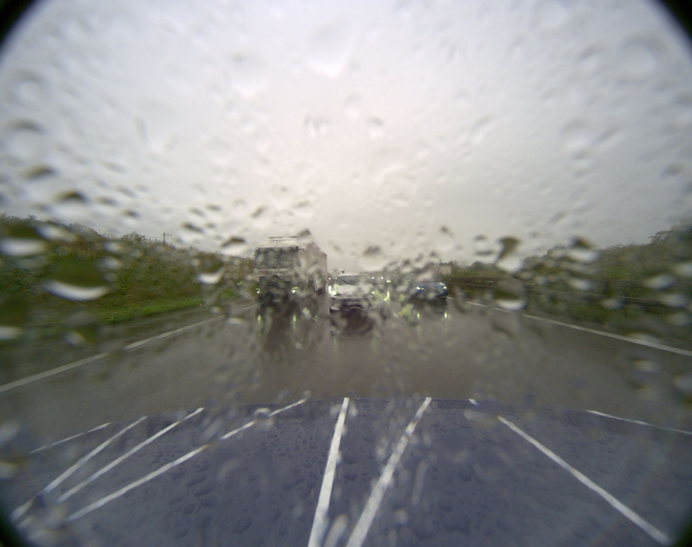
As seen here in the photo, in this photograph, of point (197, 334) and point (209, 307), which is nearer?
point (197, 334)

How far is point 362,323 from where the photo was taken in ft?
27.6

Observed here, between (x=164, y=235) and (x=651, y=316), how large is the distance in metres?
57.2

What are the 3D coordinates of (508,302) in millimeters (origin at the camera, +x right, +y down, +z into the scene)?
(7079, 1167, 10679)

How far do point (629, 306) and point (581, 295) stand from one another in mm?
1628

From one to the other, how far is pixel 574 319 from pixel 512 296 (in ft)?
11.5

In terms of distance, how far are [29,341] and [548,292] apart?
676 inches

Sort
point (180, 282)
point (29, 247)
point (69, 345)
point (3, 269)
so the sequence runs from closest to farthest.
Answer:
point (69, 345) → point (3, 269) → point (29, 247) → point (180, 282)

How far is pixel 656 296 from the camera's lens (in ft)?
20.3

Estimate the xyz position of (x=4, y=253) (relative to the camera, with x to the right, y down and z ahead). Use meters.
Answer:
(-14.98, -0.97, 10.63)

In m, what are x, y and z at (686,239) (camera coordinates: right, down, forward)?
(41.37, -4.52, 29.65)

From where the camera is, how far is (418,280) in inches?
507

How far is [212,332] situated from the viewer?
742 cm

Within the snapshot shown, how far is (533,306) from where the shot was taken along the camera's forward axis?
9.09m

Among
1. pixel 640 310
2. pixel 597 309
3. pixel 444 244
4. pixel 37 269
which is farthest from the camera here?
pixel 444 244

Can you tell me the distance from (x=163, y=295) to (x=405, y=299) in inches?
615

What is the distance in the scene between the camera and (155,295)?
50.8 feet

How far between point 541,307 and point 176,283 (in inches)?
878

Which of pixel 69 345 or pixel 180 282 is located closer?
pixel 69 345

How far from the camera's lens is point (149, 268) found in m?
18.0

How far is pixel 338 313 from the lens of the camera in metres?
8.62

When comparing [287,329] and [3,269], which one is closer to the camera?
[287,329]

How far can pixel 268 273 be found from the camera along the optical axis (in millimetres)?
12503
